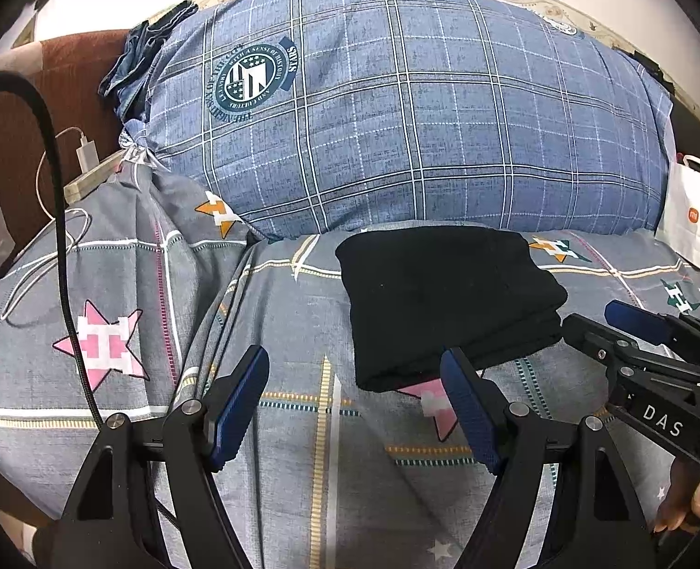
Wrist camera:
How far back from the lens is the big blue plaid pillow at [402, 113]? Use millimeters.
358

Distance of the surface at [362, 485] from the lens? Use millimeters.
161

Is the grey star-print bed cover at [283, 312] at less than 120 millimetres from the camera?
no

